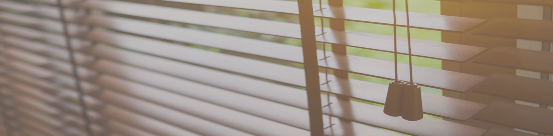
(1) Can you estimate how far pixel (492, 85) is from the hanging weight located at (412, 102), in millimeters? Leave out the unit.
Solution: 120
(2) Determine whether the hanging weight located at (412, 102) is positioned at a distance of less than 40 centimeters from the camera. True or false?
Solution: false
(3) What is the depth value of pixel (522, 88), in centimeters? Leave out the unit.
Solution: 73.6
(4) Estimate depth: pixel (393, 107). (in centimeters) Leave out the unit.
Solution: 72.8
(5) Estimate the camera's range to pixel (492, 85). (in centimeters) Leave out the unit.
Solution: 74.9
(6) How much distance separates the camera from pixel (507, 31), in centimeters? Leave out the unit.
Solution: 70.8
